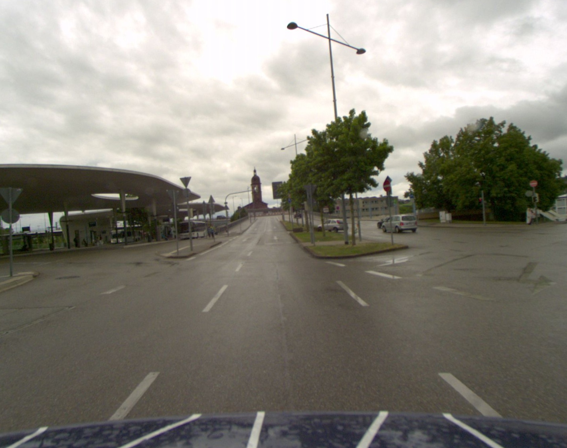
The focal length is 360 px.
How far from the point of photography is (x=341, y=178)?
60.2 feet

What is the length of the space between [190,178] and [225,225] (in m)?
29.4

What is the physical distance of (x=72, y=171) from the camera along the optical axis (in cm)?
3119

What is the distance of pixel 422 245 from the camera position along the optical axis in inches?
784

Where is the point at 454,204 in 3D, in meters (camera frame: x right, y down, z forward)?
(22.26, -2.57, 49.47)

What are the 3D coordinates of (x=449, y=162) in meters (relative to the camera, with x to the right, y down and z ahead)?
(18.22, -6.78, 41.65)

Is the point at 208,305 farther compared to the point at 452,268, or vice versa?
the point at 452,268

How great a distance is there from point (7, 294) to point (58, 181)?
87.5ft

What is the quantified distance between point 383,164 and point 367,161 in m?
0.85

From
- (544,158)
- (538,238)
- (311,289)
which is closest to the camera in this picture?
(311,289)

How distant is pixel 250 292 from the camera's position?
30.3ft

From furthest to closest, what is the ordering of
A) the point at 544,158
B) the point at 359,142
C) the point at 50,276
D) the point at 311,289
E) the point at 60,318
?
the point at 544,158 > the point at 359,142 > the point at 50,276 > the point at 311,289 > the point at 60,318

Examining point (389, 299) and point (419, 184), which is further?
point (419, 184)

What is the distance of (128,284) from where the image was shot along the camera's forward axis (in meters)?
11.3

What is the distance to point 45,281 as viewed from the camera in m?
12.8

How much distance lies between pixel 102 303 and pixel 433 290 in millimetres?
7735

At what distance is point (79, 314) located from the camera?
293 inches

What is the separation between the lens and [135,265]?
1750 cm

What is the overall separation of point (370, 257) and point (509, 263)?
5.21 meters

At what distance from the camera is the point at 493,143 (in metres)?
42.8

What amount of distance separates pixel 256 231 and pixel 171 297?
133ft

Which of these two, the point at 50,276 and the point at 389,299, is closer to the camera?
the point at 389,299

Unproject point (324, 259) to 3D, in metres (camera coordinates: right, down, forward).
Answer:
(1.66, 1.50, 15.37)
